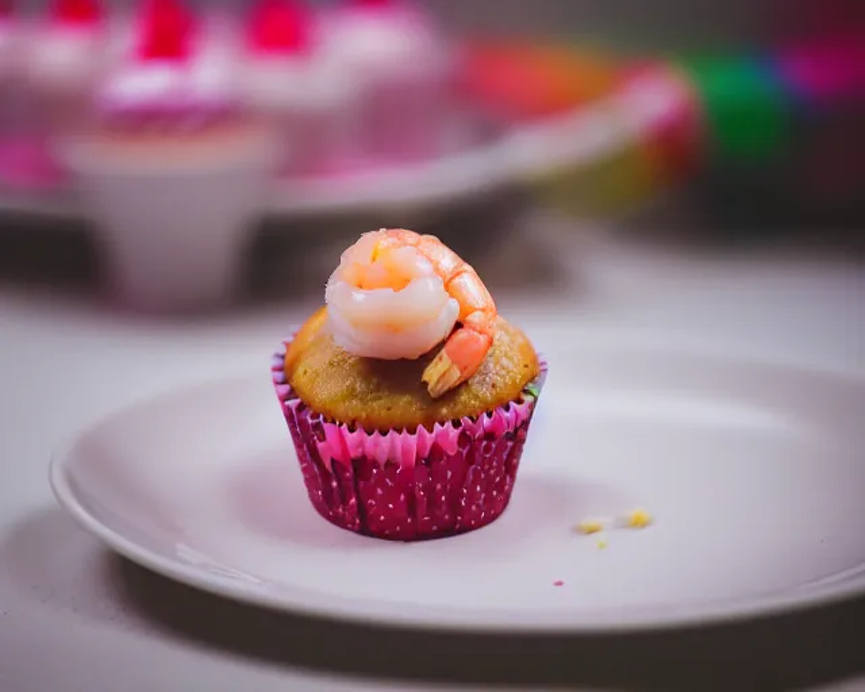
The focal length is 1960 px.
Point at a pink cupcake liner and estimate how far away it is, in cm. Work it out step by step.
Position in the image: (410, 468)
Opposite edges: (299, 460), (518, 468)
Size in pixels = √((518 - 299)² + (468 - 460)²) = 219 px
Physical size ≈ 5.1 cm
Depth = focal length · physical size / size in pixels = 1960 · 5.1 / 219 = 45.6 cm
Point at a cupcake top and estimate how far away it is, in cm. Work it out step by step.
Position in the image: (407, 338)
Opposite edges: (296, 335), (531, 346)
Size in pixels = √((531 - 296)² + (346 - 335)²) = 235 px
Physical size ≈ 5.3 cm
Depth = focal length · physical size / size in pixels = 1960 · 5.3 / 235 = 44.2 cm
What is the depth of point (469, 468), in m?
0.452
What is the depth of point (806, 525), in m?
0.452
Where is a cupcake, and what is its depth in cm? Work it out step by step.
Position in the image: (407, 392)
Opposite edges: (396, 230), (418, 538)
Size in pixels = √((418 - 396)² + (538 - 230)²) = 309 px
Physical size ≈ 7.1 cm
Depth = focal length · physical size / size in pixels = 1960 · 7.1 / 309 = 45.0 cm
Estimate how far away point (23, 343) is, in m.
0.646
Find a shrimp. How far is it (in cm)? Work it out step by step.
Position in the image: (411, 306)
Opposite edges: (339, 262), (488, 350)
Size in pixels = √((488 - 339)² + (350 - 262)²) = 173 px
Physical size ≈ 3.9 cm
Depth = focal length · physical size / size in pixels = 1960 · 3.9 / 173 = 44.2 cm
